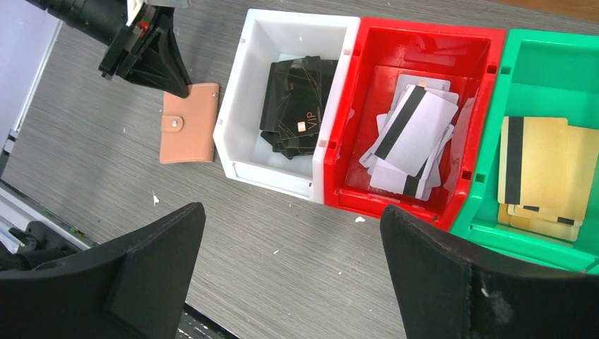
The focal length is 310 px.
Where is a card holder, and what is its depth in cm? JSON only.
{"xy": [188, 123], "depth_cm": 39.5}
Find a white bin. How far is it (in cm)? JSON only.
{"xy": [283, 35], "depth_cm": 33.3}
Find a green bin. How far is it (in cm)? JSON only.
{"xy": [547, 79], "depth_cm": 27.8}
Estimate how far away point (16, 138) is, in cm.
53.8
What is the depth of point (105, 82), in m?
0.473
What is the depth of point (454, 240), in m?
0.096
